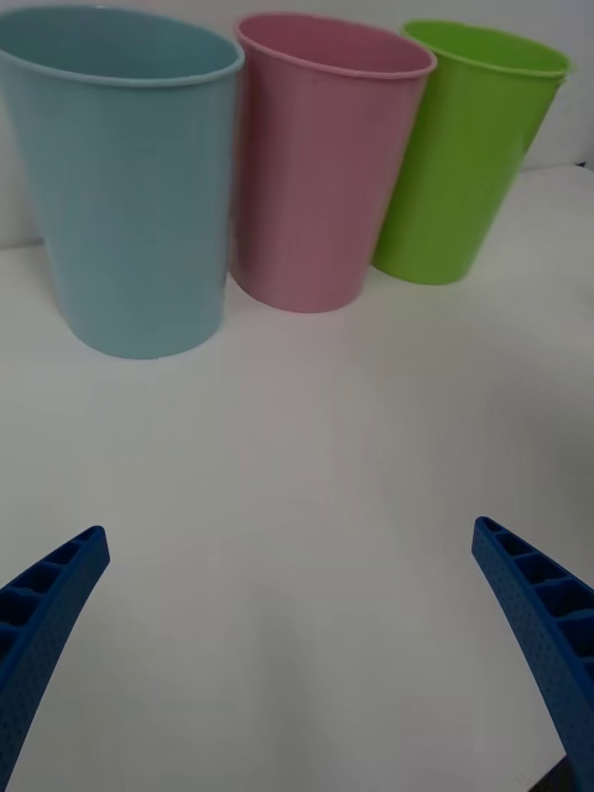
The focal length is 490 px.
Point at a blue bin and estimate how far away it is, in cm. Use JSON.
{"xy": [124, 186], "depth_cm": 31.9}
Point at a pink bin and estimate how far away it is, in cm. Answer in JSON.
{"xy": [322, 161], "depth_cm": 39.4}
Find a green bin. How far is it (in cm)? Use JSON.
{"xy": [464, 149], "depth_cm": 46.1}
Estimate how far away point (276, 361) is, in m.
0.460
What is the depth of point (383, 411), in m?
0.432
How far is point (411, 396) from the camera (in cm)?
45.1
